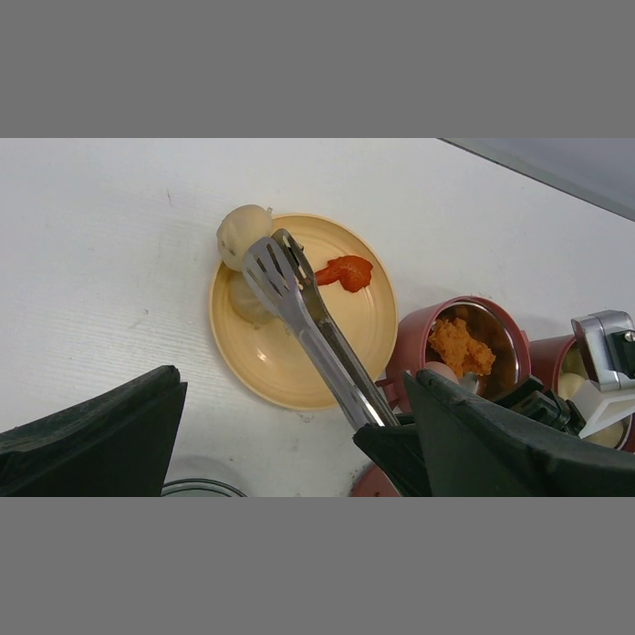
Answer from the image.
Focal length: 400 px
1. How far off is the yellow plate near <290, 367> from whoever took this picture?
0.399 m
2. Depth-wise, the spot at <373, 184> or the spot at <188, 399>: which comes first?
the spot at <188, 399>
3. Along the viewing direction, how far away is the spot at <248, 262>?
0.324 m
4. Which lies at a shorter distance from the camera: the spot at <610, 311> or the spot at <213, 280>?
the spot at <610, 311>
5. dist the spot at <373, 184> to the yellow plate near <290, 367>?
0.247 m
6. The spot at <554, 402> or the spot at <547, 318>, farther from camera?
the spot at <547, 318>
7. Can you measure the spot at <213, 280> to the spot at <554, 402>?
0.280 m
